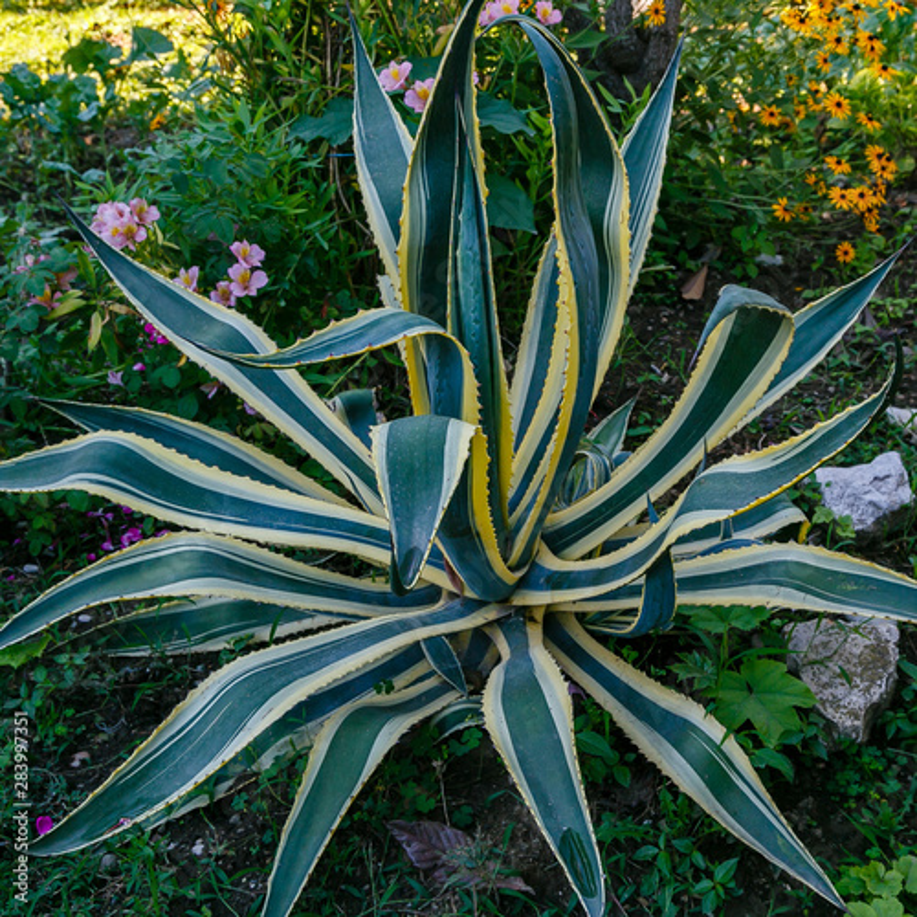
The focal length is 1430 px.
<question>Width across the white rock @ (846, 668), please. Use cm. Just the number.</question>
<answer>18</answer>
